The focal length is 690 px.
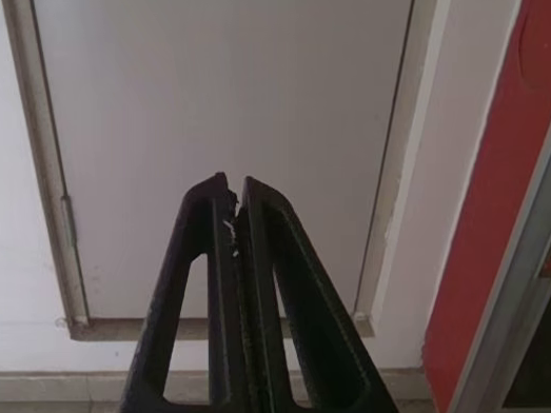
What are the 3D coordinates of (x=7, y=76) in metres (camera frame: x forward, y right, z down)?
(0.905, -0.368, -0.180)

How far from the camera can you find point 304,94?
1004 millimetres

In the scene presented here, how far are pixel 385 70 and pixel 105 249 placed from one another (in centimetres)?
53.6

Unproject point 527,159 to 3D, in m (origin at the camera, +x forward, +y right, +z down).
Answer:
(0.897, 0.304, -0.057)

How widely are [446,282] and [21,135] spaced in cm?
71.4

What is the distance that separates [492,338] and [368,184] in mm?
291

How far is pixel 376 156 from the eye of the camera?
1.082 meters

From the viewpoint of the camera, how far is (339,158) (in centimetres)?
107.9

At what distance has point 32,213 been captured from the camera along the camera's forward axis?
1050 mm

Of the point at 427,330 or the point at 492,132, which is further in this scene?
the point at 427,330

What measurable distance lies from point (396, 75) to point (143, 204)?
1.418 ft

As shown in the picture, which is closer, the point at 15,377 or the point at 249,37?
the point at 249,37

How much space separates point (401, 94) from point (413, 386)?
614 millimetres

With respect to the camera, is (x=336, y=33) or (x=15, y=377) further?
(x=15, y=377)

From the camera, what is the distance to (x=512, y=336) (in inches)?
40.48

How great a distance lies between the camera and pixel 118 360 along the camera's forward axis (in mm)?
1278

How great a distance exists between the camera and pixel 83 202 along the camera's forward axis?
1085 mm

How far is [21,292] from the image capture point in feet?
3.787

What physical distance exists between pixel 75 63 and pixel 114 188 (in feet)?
0.720

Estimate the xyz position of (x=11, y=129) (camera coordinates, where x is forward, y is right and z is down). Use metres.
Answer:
(0.956, -0.384, -0.113)

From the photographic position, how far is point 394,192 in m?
1.125
